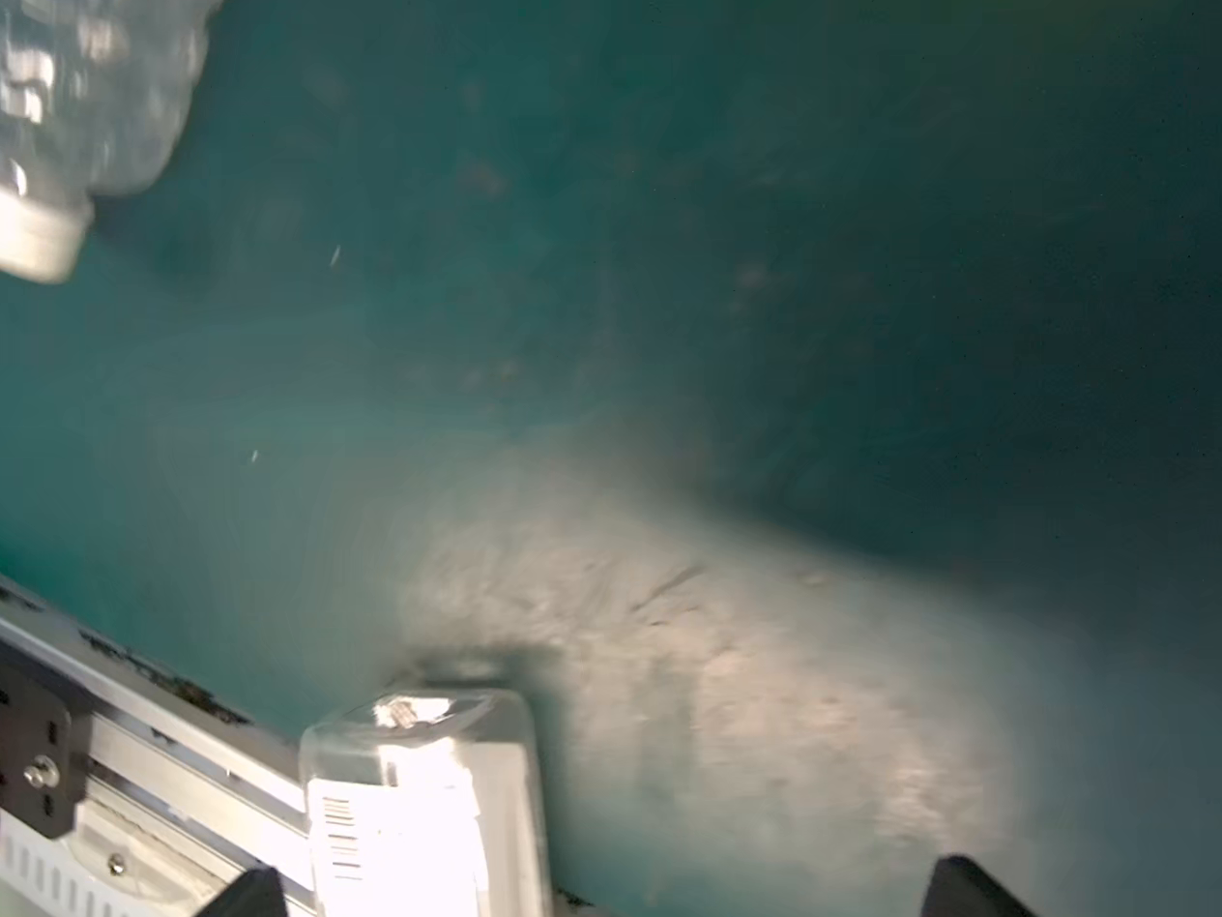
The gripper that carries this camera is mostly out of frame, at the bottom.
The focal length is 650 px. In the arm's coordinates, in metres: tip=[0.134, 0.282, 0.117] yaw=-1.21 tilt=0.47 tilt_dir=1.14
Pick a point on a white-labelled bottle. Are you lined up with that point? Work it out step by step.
White-labelled bottle: at (426, 899)
Where the gripper would land: (695, 658)
Gap right in the picture ~ -0.068 m
Gap up in the picture ~ -0.061 m
Picture right, in the arm's axes = (cos(yaw), sin(yaw)) = (cos(-1.21), sin(-1.21)) = (0.353, -0.936)
Picture up, in the arm's axes = (-sin(yaw), cos(yaw)) = (0.936, 0.353)
Move = gap right * picture right + gap up * picture up = -0.068 * (0.353, -0.936) + (-0.061) * (0.936, 0.353) = (-0.081, 0.042) m
New position = tip + move = (0.134, 0.282) + (-0.081, 0.042) = (0.053, 0.324) m
Length of the move = sqrt((-0.081)**2 + 0.042**2) = 0.091 m
Lined up (within 0.02 m)? 0.091 >= 0.02, so no
